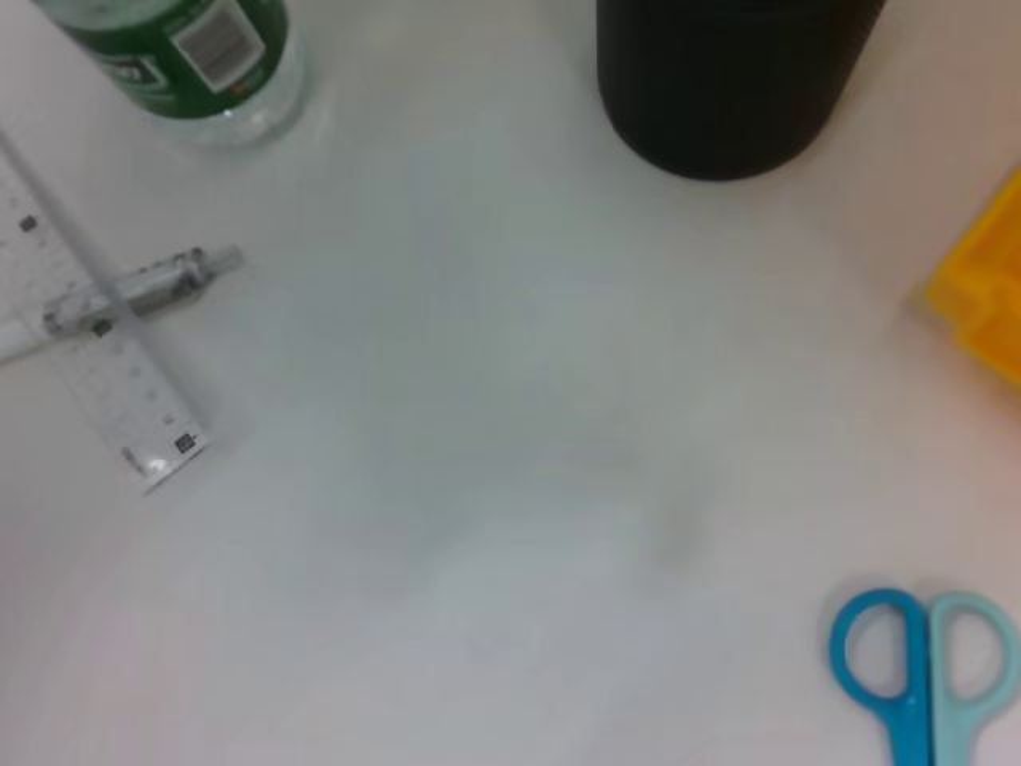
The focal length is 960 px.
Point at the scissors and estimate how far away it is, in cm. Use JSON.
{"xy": [934, 725], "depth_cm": 27.4}
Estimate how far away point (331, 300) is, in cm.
31.8
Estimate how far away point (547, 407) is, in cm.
30.5
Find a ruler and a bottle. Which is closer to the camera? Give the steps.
Ruler: pixel (51, 272), depth ~ 32.0 cm
Bottle: pixel (214, 67), depth ~ 28.0 cm
Comparison: 28.0 < 32.0
Closer to the camera: bottle
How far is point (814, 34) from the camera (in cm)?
23.4
